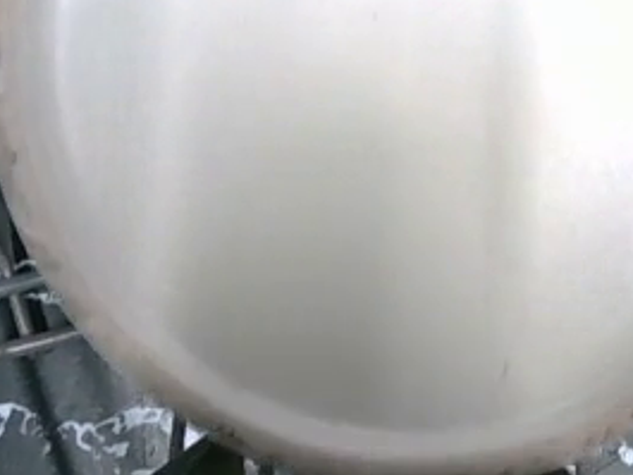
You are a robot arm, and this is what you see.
greater camera distance (the spot at pixel column 352, row 1, the spot at pixel column 65, row 409) = spot at pixel column 65, row 409
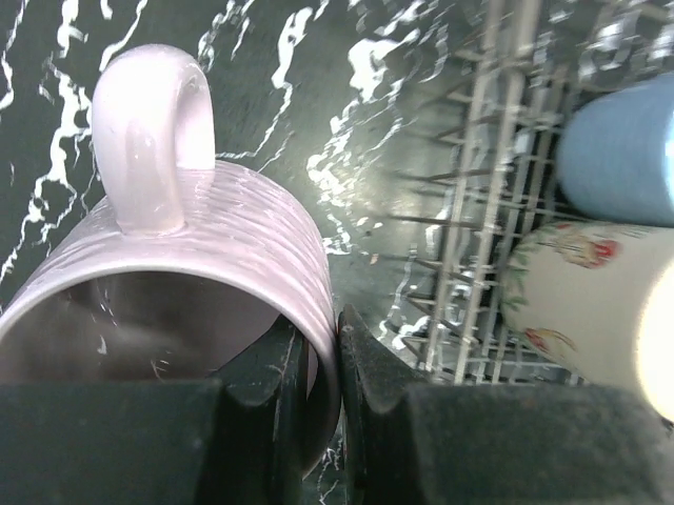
greater camera distance (the spot at pixel column 223, row 32, the spot at pixel column 553, row 66) = spot at pixel column 553, row 66
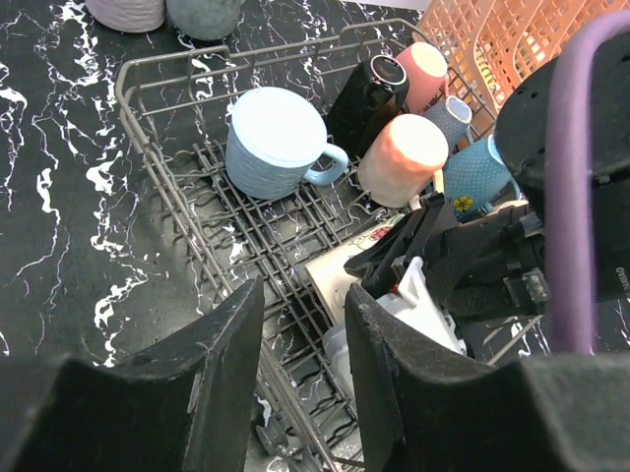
greater camera distance (the spot at pixel column 115, row 258, the spot at pixel column 500, row 242) = spot at pixel column 115, row 258
